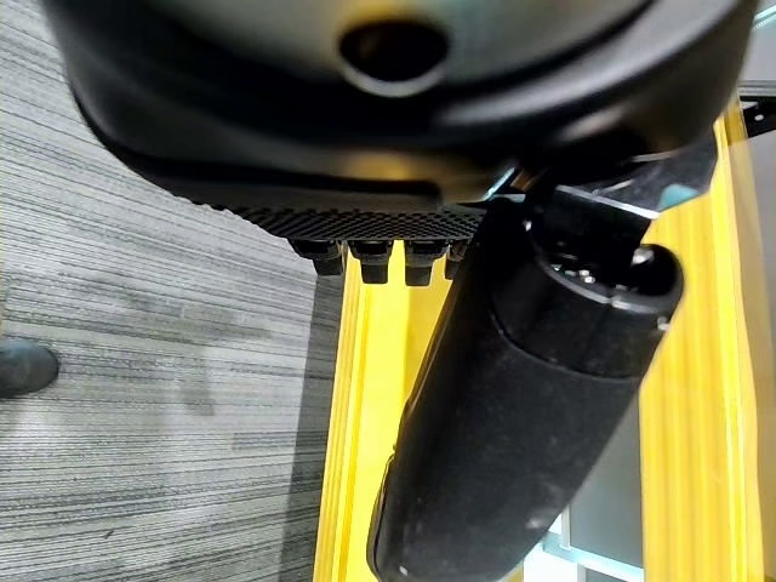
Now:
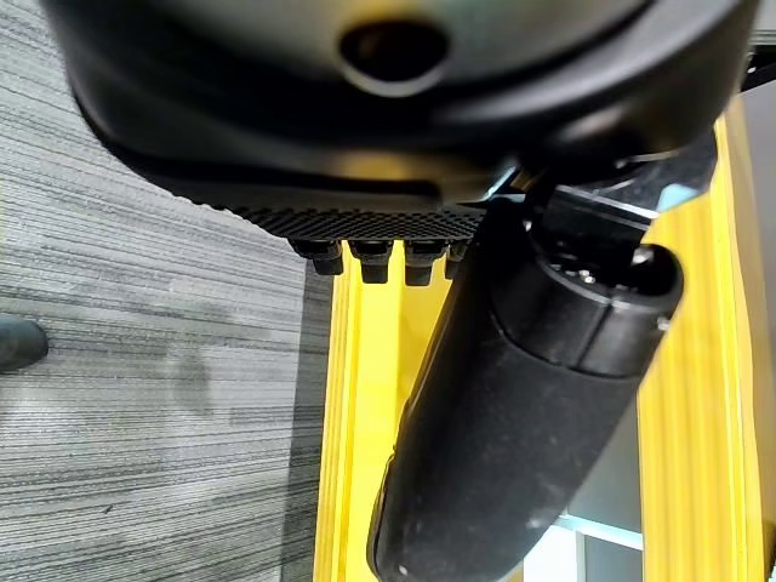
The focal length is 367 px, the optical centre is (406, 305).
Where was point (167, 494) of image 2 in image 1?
[168, 519]
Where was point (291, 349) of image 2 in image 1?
[297, 374]
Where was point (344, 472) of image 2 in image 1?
[344, 506]
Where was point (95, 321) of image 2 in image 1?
[106, 347]
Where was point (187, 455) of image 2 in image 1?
[189, 480]
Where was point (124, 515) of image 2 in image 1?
[124, 540]
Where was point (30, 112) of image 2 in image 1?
[55, 144]
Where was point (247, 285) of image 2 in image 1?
[256, 311]
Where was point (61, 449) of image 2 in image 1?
[65, 473]
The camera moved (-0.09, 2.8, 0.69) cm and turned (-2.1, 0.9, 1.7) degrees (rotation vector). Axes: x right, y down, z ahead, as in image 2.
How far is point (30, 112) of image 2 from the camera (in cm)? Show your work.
In image 1: (55, 144)
Lens distortion: too large to triangulate
Depth ≈ 46.1 cm
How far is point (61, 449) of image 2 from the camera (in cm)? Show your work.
In image 1: (65, 473)
Lens distortion: small
With the camera's turn undone = (65, 473) rotated by (2.1, -0.9, -1.7) degrees = (65, 469)
Disparity in y = 469 - 449 = 20 px
Pixels from centre = 469 - 305 = 164 px
Depth = (focal length * move down - pixels from centre * move ahead) / disparity = (367 * 2.8 - 164 * 0.69) / 20 = (1027.6 - 113.16) / 20 = 914.44 / 20 = 45.7 cm
